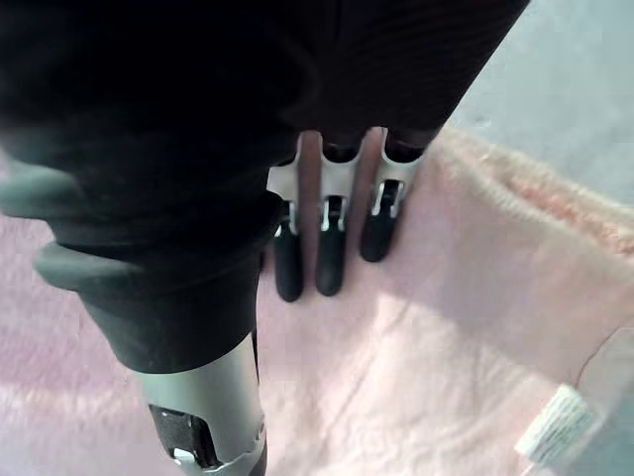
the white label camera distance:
15.8 cm
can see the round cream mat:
N
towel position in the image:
447,327
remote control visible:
N
